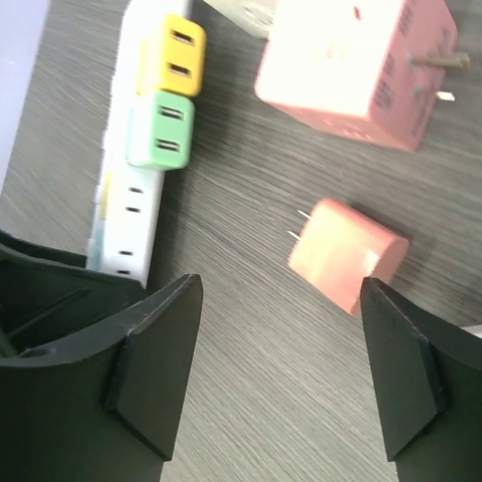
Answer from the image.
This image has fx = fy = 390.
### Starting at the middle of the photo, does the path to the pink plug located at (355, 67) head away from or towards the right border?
towards

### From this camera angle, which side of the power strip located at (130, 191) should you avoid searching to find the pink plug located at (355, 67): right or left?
left

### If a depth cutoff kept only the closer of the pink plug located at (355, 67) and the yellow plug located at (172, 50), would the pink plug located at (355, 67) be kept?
yes

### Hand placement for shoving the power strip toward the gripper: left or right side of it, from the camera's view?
left

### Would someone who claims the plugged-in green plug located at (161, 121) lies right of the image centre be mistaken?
yes

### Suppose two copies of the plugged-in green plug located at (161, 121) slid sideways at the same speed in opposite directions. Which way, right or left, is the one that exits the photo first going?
left

